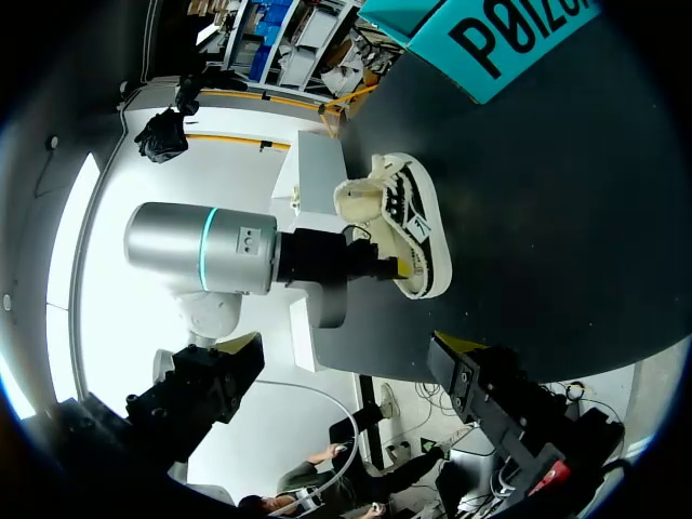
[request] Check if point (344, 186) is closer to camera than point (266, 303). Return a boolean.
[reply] true
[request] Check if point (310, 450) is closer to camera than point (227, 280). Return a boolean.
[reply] false
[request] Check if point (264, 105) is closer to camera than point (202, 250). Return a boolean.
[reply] false
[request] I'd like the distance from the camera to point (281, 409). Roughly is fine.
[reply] 1.4 meters
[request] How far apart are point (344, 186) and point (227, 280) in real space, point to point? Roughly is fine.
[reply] 0.2 meters
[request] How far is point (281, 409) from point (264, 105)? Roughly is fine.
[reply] 2.7 meters
